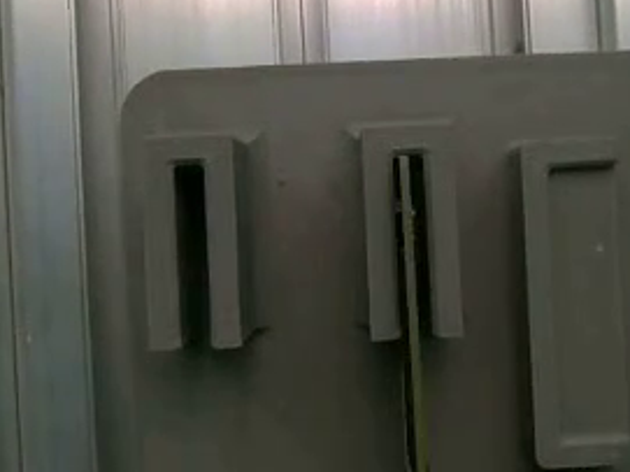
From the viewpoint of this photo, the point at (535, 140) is 7 inches away.
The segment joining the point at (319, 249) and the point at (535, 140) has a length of 2 inches.
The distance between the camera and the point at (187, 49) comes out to 7 inches.
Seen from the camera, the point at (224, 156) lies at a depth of 6 inches.
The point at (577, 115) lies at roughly 7 inches from the camera.
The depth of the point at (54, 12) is 7 inches.
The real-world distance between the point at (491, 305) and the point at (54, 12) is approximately 4 inches.
